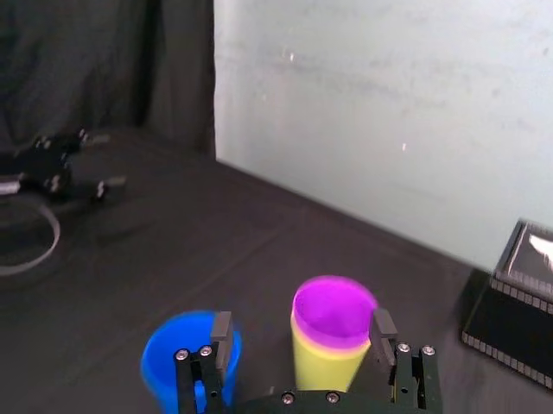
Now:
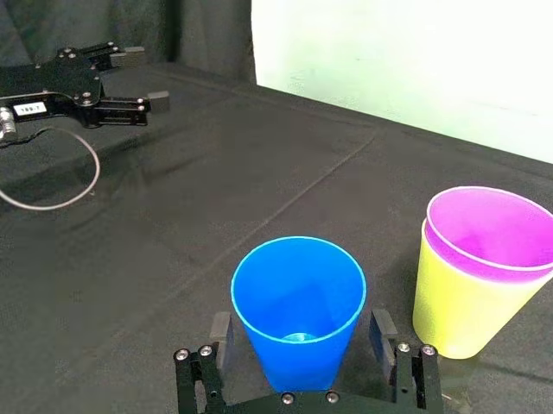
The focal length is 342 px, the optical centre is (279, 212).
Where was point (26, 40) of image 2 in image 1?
[3, 104]
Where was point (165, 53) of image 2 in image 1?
[134, 116]
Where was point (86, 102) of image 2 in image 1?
[54, 186]
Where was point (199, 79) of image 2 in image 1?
[161, 147]
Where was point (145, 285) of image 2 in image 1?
[86, 341]
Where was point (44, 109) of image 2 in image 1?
[18, 188]
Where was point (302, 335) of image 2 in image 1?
hidden
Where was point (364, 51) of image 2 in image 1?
[308, 133]
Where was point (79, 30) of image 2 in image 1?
[56, 96]
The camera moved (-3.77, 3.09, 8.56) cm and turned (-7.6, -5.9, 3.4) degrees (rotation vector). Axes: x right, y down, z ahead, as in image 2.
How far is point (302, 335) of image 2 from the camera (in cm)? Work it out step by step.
Match in image 1: hidden, so can't triangulate
Depth by eye ≈ 23.0 cm
